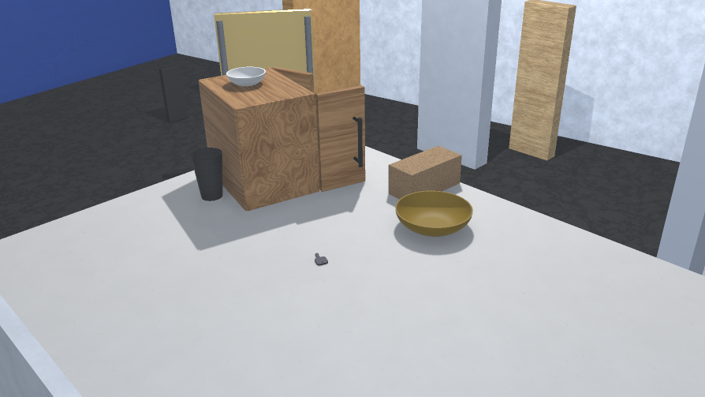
Input: Checking: how far is the cup at column 208, row 172 from my camera right now?
Output: 1.48 metres
Input: Which is further off, pixel column 381, row 168 or pixel column 252, row 125?
Output: Pixel column 381, row 168
Input: Do you think pixel column 408, row 212 or pixel column 615, row 271 is closer to the camera?
Output: Pixel column 615, row 271
Input: What's the camera depth reading for the bowl at column 246, row 73?
Output: 1.54 metres
Input: how far apart pixel column 274, row 189 and the cup at column 208, row 172
Output: 0.16 metres
Input: How far does the box at column 425, row 172 lie from the point of view of this shot?
Output: 1.48 metres
Input: Find the depth of pixel column 214, row 226.
Output: 1.42 metres
Input: Depth of pixel column 247, row 169 from the viewer?
Output: 1.43 metres
